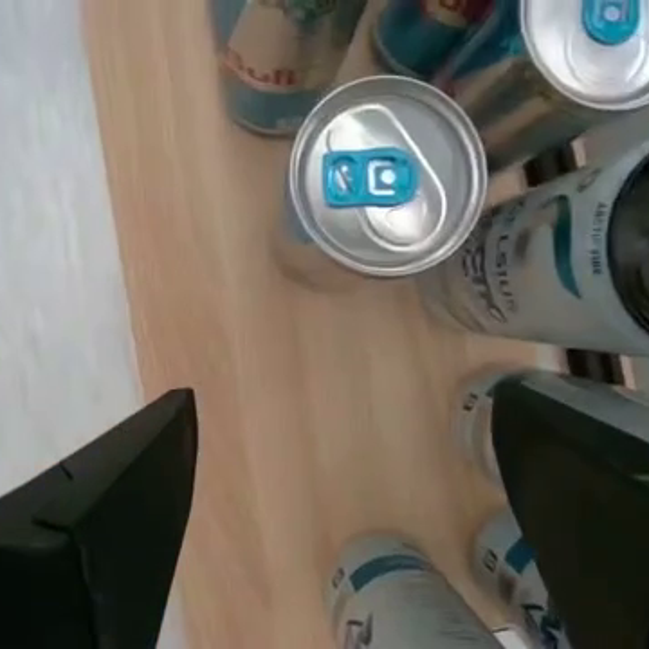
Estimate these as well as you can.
How far are you from the blue-and-silver beverage can seen at (283,36)? Measure from the fingertips. Answer: 0.130 m
How far are the gripper fingertips from the silver can seen at (388,163)? Answer: 0.076 m
